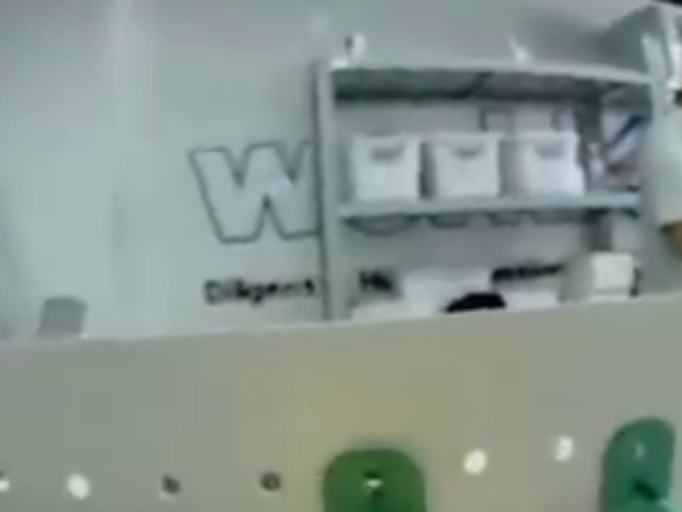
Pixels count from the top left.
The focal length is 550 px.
Operator: Depth of the point at [52, 183] from the viewer? (in m)
Robot: Estimated at 2.28 m.
Operator: Please tell me the depth of the green plastic hook at [374, 495] as seen from the camera. (in m)
Robot: Roughly 0.12 m from the viewpoint.
Operator: Report the depth value at the point at [119, 19]. (in m)
Robot: 2.35 m or so.
Operator: How far is the point at [557, 227] from me, looking through this camera? (in m)
Robot: It's roughly 2.64 m from the lens.
Operator: How far are the green plastic hook at [374, 495] and the point at [181, 361] from each other? (in m)
Robot: roughly 0.06 m
